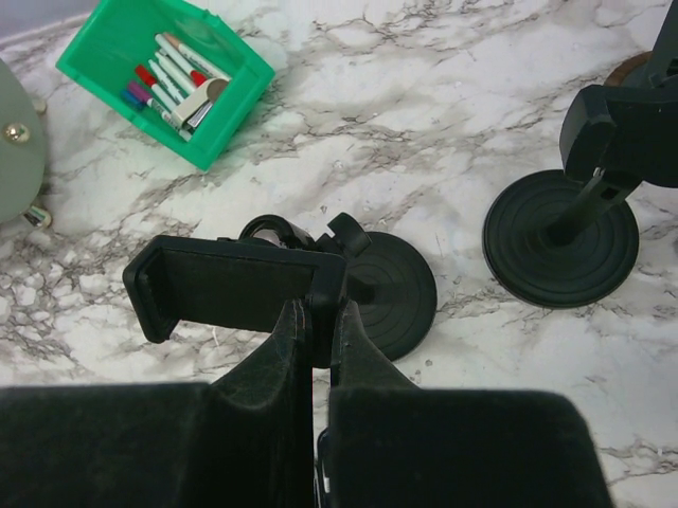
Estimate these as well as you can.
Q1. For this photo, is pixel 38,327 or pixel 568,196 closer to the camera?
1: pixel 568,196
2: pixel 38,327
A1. 1

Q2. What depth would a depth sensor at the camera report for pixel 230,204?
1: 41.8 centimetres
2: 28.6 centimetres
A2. 1

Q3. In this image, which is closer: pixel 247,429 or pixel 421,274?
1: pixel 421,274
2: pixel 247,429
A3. 2

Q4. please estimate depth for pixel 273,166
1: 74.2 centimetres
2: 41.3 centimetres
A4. 2

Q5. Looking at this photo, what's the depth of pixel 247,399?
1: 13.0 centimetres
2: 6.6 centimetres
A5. 2

